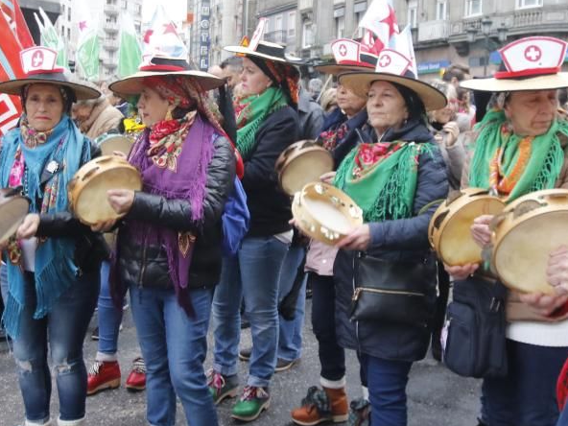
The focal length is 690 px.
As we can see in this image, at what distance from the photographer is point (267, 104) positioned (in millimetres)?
4370

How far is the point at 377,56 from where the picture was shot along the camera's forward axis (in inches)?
158

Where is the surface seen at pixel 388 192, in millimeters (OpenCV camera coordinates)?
(489, -98, 3255)

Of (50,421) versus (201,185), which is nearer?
(201,185)

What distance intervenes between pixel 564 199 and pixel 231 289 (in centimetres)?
285

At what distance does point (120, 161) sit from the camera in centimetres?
313

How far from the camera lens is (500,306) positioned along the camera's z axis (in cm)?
289

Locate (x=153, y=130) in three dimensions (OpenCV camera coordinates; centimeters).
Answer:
(-65, -41, 344)

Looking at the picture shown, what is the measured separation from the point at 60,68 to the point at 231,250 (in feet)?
4.38

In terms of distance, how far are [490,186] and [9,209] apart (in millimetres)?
2188

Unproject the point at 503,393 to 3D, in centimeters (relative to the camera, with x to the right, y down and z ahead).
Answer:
(93, 77, 298)

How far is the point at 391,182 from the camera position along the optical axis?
325cm

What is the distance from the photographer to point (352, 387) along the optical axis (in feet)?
16.1

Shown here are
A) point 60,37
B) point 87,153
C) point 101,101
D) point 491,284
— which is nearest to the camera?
point 491,284

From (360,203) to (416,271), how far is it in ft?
1.35

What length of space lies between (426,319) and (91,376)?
104 inches

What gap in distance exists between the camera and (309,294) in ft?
24.4

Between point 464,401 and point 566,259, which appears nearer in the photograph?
point 566,259

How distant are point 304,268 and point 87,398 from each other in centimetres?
171

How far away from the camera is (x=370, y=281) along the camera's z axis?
10.7ft

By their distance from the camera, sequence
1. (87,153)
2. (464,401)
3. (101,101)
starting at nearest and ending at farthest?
(87,153), (464,401), (101,101)

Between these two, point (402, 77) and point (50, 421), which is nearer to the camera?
point (402, 77)

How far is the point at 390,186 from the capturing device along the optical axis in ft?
10.7
